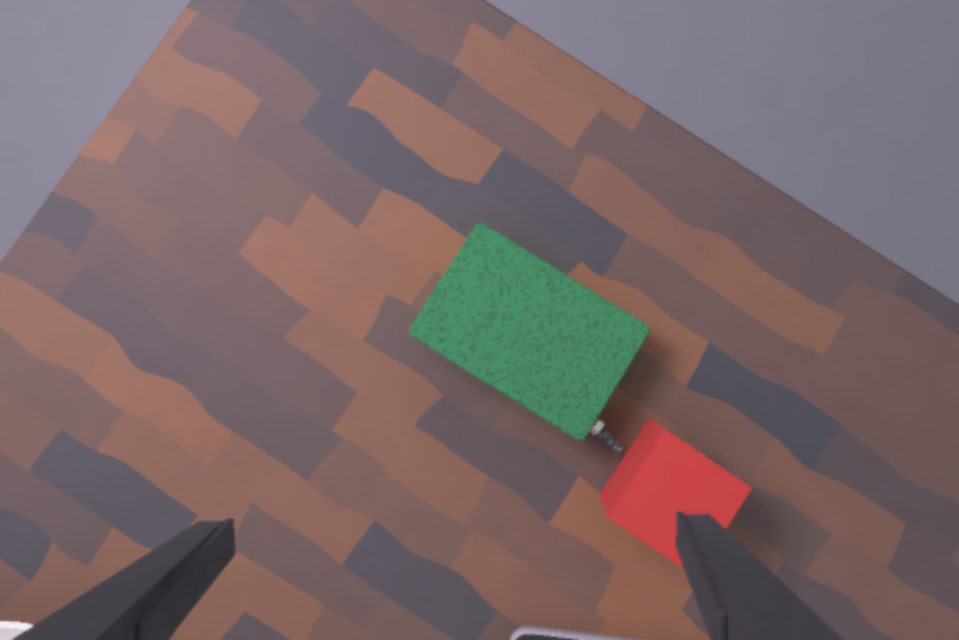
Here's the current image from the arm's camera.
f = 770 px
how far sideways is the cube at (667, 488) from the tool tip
Right: 84 millimetres.
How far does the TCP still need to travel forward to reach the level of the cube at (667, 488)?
223 millimetres.
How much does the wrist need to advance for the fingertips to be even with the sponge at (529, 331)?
262 millimetres.
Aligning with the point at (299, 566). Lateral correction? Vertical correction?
Left: 117 millimetres, then down: 147 millimetres.
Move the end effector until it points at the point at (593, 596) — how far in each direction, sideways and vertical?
Right: 50 millimetres, then down: 164 millimetres.
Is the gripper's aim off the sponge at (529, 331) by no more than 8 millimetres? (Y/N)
N.
